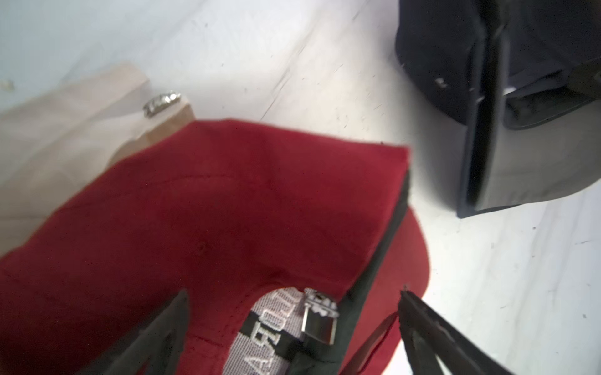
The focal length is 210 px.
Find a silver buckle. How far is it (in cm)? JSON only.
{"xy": [320, 318], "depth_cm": 12.1}
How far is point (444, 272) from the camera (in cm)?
19.8
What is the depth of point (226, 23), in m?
0.188
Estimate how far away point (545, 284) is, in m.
0.223
